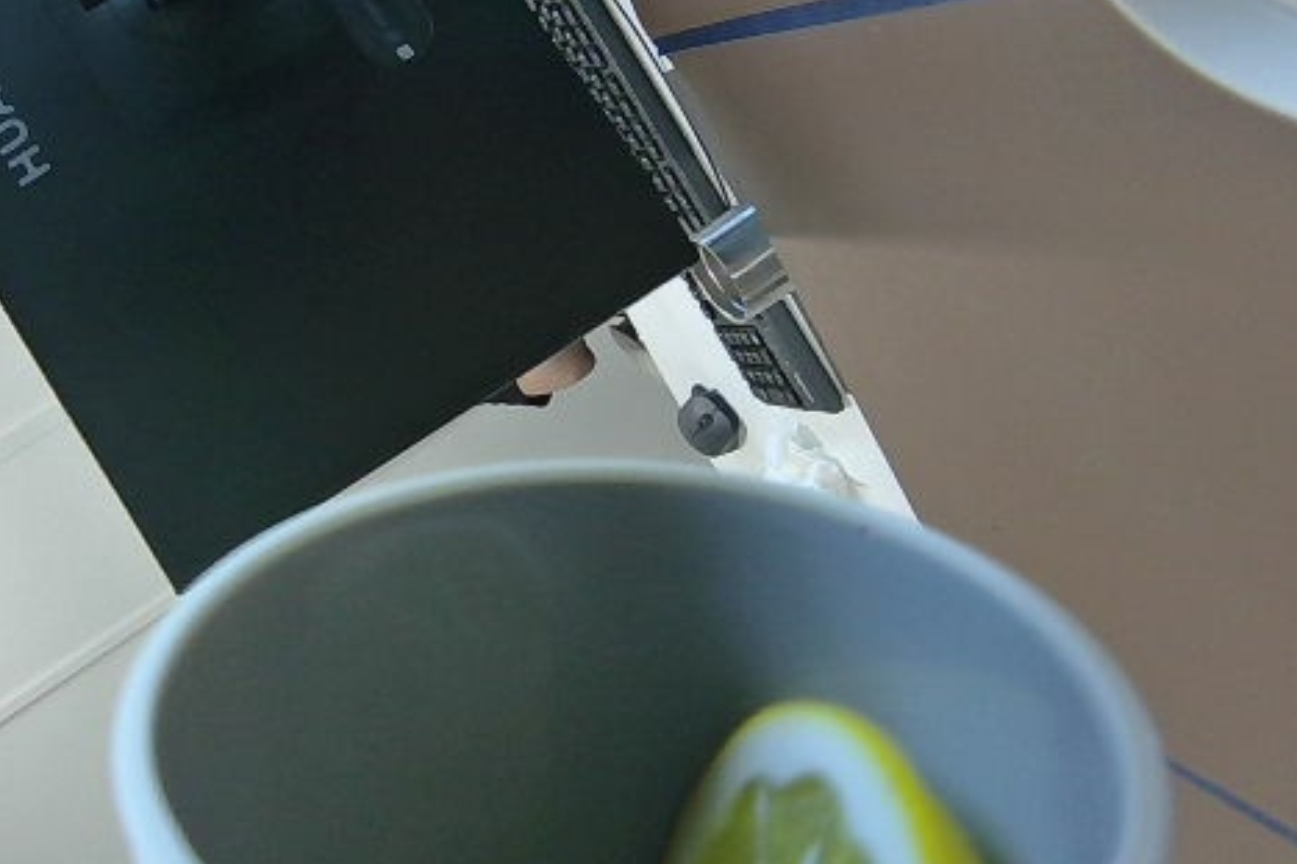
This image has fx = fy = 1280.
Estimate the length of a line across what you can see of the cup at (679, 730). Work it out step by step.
True size ~ 9.8 cm
Opposite edges: (115, 730), (1153, 730)
Size in pixels = 1153 - 115 = 1038 px
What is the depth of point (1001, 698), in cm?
13.3
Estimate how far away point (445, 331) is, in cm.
64.9
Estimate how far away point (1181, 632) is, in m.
0.531
